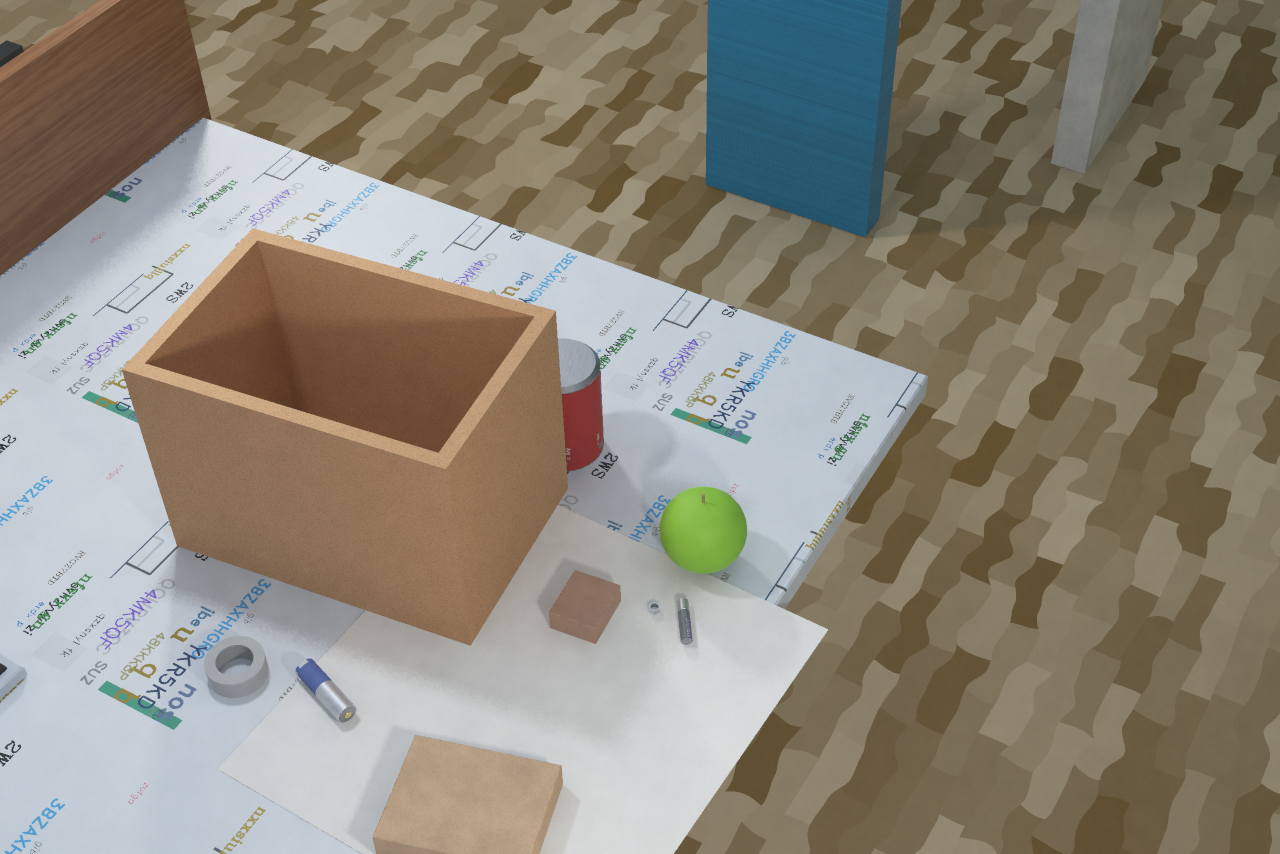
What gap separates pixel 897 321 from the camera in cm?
282.6

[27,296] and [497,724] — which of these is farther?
[27,296]

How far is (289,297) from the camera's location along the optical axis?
5.131 ft

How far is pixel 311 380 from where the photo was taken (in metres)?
1.64

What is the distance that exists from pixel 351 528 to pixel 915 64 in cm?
222.4

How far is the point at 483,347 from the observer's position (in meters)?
1.50

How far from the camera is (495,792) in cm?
134.3

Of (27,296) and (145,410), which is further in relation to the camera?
(27,296)

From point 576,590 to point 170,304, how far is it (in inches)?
23.78

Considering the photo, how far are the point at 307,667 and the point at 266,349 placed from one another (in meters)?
0.32

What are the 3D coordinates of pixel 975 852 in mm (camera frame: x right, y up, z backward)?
(414, -526, -2126)

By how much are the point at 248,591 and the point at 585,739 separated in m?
0.34

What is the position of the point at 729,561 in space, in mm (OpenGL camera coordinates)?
(78, -118, -1506)

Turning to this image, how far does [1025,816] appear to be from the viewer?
2.16 meters

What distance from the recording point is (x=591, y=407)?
157.9 centimetres

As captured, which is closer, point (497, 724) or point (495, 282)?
point (497, 724)

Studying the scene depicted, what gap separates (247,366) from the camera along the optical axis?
1.57 meters
